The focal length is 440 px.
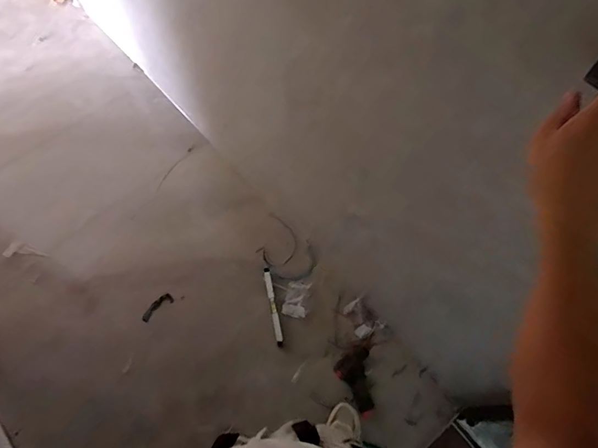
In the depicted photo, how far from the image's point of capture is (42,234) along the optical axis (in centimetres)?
176.7

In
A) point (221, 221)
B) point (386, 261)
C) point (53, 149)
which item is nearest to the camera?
point (386, 261)

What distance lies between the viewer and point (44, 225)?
1.795m

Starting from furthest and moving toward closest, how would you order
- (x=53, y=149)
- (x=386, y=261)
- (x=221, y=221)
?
(x=53, y=149) → (x=221, y=221) → (x=386, y=261)

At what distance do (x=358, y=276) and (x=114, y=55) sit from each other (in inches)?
63.91

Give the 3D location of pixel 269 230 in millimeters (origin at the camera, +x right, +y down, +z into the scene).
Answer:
(-119, 26, 1764)

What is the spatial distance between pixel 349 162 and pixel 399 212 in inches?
11.21

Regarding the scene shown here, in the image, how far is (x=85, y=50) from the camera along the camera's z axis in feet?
7.109

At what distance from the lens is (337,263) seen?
5.504 feet

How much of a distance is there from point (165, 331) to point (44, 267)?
54.6 centimetres

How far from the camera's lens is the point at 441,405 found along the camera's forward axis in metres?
1.542

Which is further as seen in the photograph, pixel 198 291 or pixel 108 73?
pixel 108 73

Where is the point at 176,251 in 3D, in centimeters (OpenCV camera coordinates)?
(-48.5, 10.8, 174.0)

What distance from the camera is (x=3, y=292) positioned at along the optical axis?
5.427 ft

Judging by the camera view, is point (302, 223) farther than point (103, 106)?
No

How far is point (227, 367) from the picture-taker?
1575mm

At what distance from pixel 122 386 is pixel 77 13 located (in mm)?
1877

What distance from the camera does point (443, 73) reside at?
2.045 ft

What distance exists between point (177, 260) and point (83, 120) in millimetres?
890

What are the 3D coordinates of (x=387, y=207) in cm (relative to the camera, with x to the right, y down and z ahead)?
(32.8, -6.0, 163.5)

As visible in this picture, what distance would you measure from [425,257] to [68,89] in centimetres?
181.5

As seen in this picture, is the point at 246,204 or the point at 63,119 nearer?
the point at 246,204

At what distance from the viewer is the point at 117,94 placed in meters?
2.111
